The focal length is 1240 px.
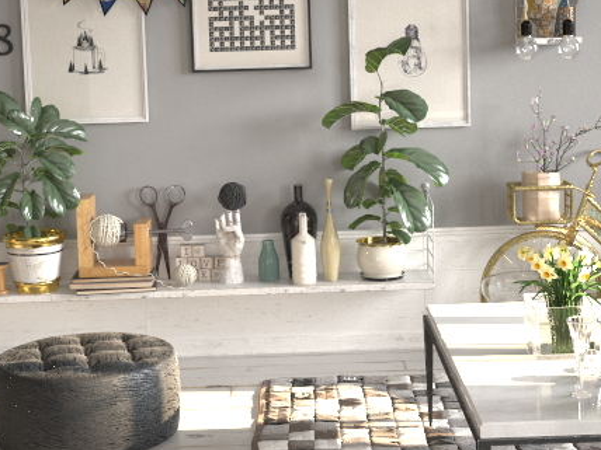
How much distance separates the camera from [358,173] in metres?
5.80

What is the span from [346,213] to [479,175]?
26.7 inches

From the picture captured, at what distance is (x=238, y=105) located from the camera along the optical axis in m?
5.99

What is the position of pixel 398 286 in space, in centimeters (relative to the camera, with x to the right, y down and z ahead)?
(46, 29, 583)

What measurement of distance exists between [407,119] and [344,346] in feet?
4.09

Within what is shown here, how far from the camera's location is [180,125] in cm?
601

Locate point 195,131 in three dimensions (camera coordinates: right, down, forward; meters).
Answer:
(-0.51, -0.46, 6.01)

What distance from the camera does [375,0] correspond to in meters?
5.89

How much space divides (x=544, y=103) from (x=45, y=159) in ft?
7.83

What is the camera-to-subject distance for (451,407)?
516 cm

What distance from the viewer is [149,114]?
5998 mm

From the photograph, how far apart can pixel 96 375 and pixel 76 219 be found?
1319mm

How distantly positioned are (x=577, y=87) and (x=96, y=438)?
2.88 metres

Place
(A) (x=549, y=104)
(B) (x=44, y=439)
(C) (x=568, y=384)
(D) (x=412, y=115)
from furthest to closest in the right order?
(A) (x=549, y=104), (D) (x=412, y=115), (B) (x=44, y=439), (C) (x=568, y=384)

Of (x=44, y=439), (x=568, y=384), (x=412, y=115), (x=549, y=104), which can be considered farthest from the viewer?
(x=549, y=104)

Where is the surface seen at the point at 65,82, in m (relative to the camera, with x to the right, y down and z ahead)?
(-1.13, -0.69, 5.95)

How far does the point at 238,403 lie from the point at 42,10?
2089 mm

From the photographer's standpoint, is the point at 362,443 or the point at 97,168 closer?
the point at 362,443

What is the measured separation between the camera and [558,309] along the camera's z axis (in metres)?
3.99

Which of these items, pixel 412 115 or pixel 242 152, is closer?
pixel 412 115

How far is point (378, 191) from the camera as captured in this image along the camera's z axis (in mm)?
6064

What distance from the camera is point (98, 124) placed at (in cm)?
600
